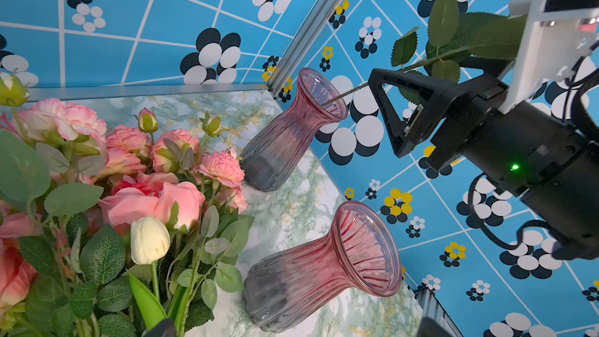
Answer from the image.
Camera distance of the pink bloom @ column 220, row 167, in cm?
It's about 34.4 centimetres away.
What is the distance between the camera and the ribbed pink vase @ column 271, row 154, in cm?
Its depth is about 44.7 centimetres.
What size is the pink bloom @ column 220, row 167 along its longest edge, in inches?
I'd put the pink bloom @ column 220, row 167 at 2.5 inches.
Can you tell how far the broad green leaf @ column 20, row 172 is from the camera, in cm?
Approximately 20.6 centimetres.
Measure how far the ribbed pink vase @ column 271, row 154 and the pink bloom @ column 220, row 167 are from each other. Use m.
Roughly 0.125 metres in a straight line.
